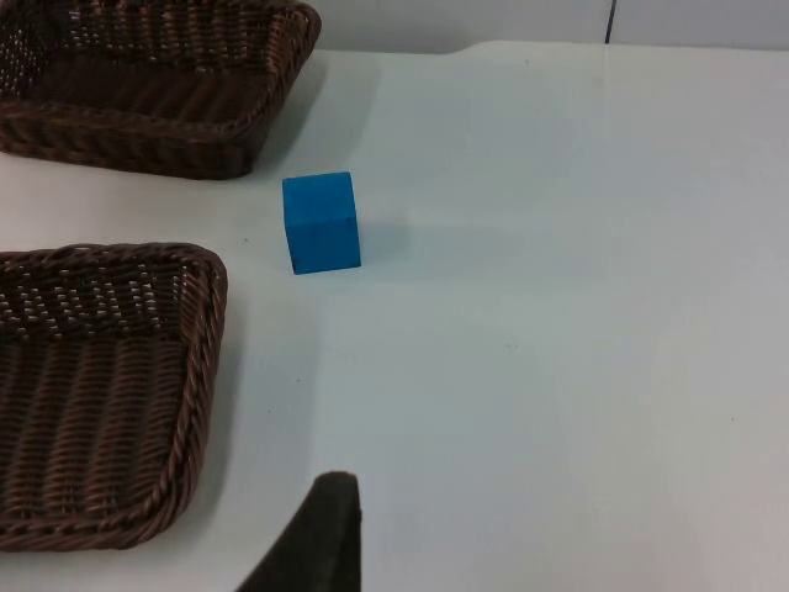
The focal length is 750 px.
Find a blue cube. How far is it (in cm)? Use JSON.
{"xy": [322, 231], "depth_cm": 50.6}
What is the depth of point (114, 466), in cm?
42.6
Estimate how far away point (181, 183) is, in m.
0.61
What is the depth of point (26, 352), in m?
0.49
